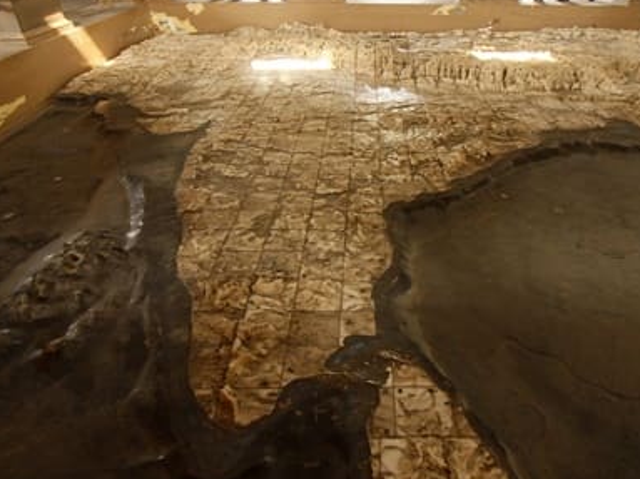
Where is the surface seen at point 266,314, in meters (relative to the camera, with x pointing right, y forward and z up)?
(-0.31, 3.21, -0.45)

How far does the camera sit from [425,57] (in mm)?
7361

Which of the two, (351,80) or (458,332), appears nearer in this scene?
(458,332)

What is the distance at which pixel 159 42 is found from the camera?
8.76m

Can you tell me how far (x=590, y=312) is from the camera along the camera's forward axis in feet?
10.4

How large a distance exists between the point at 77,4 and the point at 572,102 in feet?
27.8

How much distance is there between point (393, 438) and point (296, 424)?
47 cm

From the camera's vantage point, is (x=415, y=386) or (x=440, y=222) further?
(x=440, y=222)

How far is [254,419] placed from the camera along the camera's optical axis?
2.61 metres

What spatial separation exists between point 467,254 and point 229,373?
6.19ft

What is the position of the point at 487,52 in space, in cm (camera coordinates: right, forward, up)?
(258, 759, 287)

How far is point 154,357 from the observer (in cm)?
299

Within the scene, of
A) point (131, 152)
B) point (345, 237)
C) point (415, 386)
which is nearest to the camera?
point (415, 386)

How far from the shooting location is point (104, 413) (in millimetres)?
2709

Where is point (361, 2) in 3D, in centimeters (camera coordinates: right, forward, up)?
(77, 897, 425)

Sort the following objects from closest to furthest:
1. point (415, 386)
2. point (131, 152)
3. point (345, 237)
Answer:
point (415, 386) < point (345, 237) < point (131, 152)

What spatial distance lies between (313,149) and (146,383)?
2920 mm

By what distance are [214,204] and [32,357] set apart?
175 cm

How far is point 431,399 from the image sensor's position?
8.66 feet

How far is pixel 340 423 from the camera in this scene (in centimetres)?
256

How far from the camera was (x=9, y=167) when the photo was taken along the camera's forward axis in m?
5.08

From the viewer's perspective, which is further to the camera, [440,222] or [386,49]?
[386,49]

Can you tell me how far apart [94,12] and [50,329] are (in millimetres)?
6988
